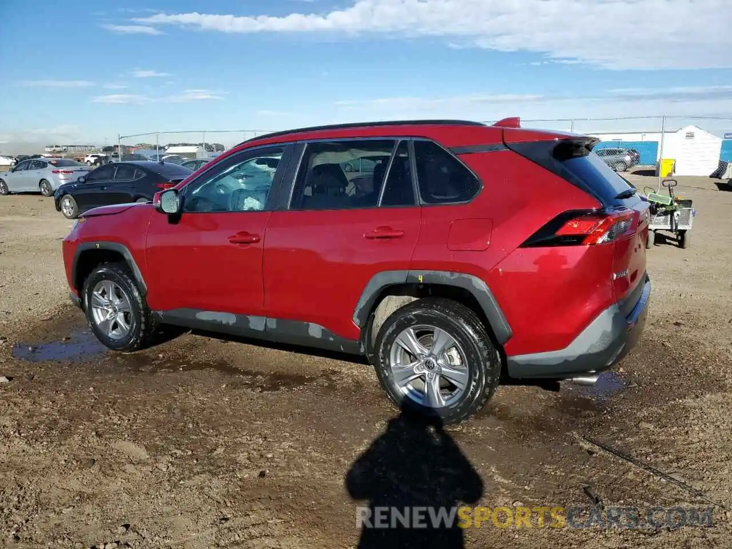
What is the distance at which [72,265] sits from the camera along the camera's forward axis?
17.5ft

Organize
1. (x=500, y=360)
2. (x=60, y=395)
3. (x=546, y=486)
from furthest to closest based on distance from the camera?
(x=60, y=395)
(x=500, y=360)
(x=546, y=486)

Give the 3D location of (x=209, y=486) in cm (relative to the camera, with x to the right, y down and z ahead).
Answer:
(-82, 111, 311)

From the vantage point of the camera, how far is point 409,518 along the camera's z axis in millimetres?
2828

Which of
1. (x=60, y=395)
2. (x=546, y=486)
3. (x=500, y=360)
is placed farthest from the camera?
(x=60, y=395)

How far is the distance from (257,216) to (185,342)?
6.25 feet

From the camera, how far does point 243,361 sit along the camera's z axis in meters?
5.02

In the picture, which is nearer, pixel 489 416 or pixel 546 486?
pixel 546 486

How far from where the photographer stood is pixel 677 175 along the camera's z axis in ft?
109

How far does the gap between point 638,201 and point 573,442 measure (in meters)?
1.60

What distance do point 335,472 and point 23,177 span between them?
22690 mm

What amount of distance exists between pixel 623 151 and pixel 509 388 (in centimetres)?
3258

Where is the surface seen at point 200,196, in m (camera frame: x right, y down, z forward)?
(-1.29, -0.61, 4.62)

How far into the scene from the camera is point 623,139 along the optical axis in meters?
40.0

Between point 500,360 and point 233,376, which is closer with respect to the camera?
point 500,360

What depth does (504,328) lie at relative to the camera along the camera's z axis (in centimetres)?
343

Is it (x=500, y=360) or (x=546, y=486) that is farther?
(x=500, y=360)

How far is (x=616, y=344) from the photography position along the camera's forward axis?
331 cm

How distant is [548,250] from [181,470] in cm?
234

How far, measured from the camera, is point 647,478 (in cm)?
315

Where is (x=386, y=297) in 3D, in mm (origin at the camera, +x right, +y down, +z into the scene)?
(139, 154, 3945)

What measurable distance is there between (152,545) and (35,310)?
16.2ft

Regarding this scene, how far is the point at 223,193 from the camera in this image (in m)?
4.54
